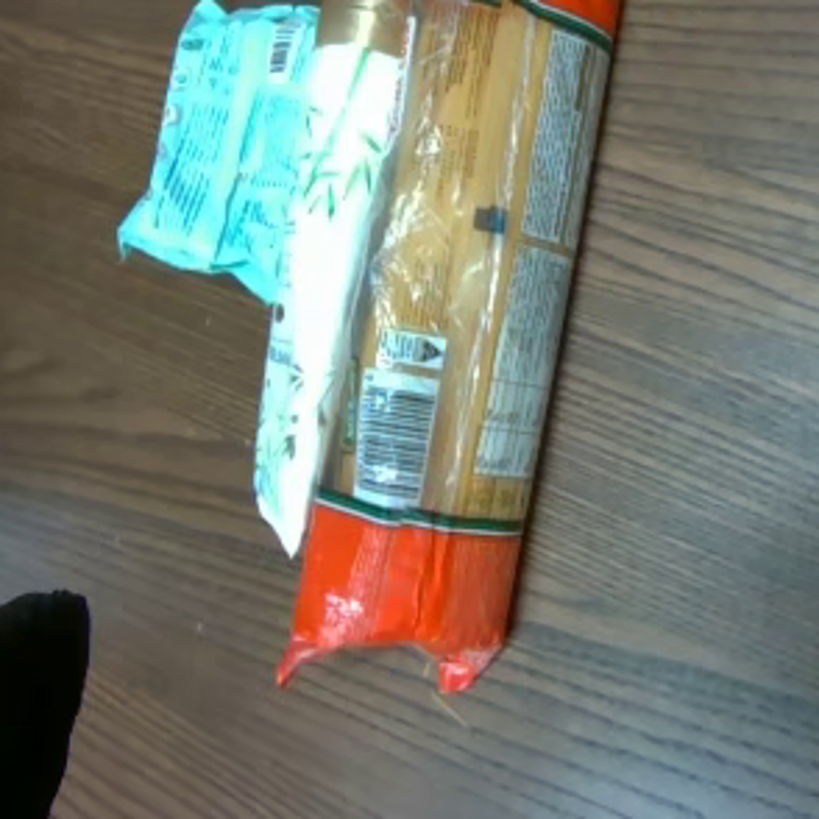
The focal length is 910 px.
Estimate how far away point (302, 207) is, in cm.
33.8
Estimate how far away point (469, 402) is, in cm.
30.8
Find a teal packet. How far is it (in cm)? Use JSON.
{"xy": [204, 221], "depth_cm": 37.7}
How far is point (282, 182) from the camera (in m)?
0.376
